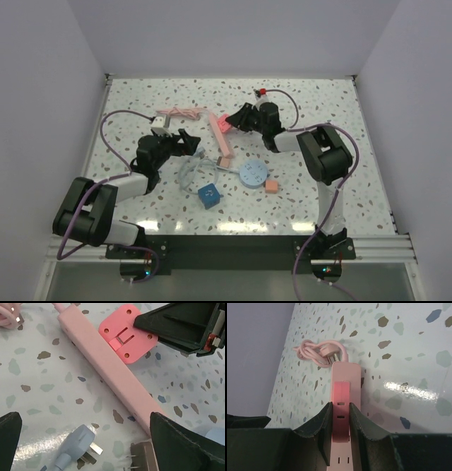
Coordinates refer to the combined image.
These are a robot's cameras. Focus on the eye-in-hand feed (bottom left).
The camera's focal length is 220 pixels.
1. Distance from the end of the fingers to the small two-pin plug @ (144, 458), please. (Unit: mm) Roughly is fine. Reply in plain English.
The small two-pin plug @ (144, 458) is 139 mm away.
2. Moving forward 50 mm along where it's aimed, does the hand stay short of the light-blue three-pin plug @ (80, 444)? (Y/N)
N.
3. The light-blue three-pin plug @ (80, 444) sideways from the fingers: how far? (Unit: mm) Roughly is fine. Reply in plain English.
8 mm left, more or less.
